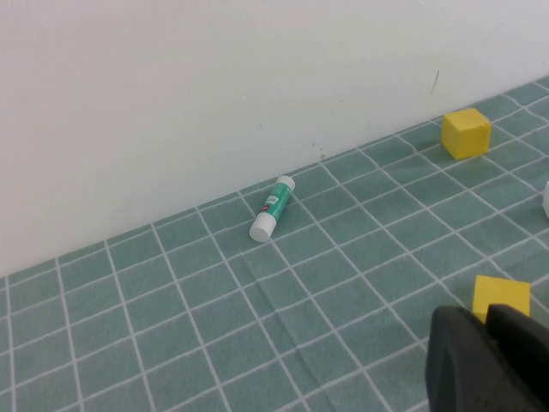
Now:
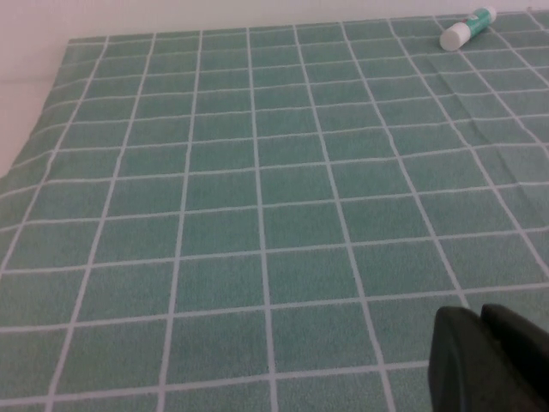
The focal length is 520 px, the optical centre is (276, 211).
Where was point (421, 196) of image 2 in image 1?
out of view
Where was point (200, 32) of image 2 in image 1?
[6, 280]
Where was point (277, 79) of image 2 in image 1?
[100, 337]
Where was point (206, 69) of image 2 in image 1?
[20, 345]
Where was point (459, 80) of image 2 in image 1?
[277, 285]
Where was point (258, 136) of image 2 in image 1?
out of view
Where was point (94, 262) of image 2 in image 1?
out of view
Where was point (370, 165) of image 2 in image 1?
out of view
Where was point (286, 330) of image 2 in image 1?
out of view
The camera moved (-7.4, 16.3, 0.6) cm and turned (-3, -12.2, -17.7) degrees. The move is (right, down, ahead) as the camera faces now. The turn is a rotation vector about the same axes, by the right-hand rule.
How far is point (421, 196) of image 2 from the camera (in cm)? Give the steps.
Same point in image 1: out of view, so can't triangulate
Depth: about 32.0 cm
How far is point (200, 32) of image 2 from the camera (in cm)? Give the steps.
Same point in image 1: (6, 280)
Lens distortion: small
With the camera's turn undone = (6, 280) rotated by (3, 12.2, 17.7) degrees = (130, 186)
Parallax in y = 186 - 32 = 154 px
Pixels from centre = 186 - 211 = -25 px
Depth = (focal length * move down - pixels from centre * move ahead) / parallax = (520 * 16.3 - (-25) * 0.6) / 154 = (8476 - (-15)) / 154 = 8491 / 154 = 55.1 cm
